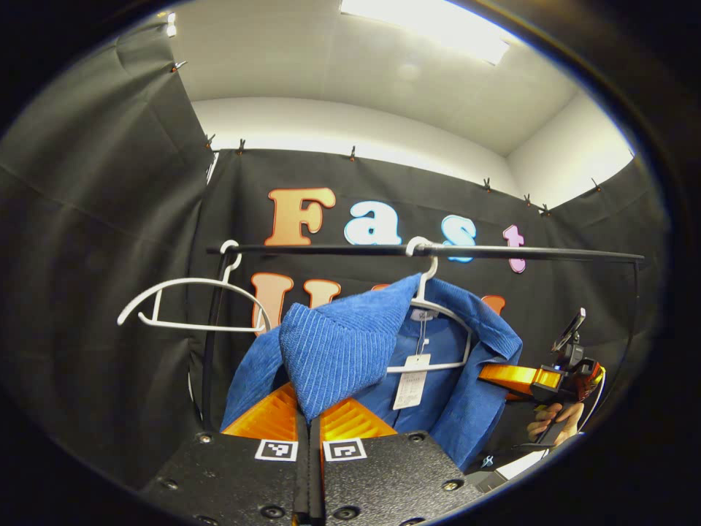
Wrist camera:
(1) Estimate how far from the lens the surface at (266, 134) is.
[1] 28.3 cm [2] 49.1 cm [3] 85.3 cm [4] 148.3 cm
Solution: 4
(2) When you look at this picture and think about how far things are from the camera, which would you say is nearer, the surface at (421, 307) or the surface at (255, 159)?
[1] the surface at (421, 307) [2] the surface at (255, 159)
Solution: 1
(3) which is deeper the surface at (461, 158) or the surface at (446, 323)
[1] the surface at (461, 158) [2] the surface at (446, 323)
Solution: 1
(4) Camera-to-surface at (292, 220) range?
[1] 173.3 cm [2] 245.0 cm [3] 122.6 cm [4] 86.7 cm
Solution: 4
(5) How much distance separates the camera from the surface at (330, 117)?
[1] 71.5 cm [2] 48.0 cm [3] 158.2 cm [4] 106.3 cm
Solution: 3
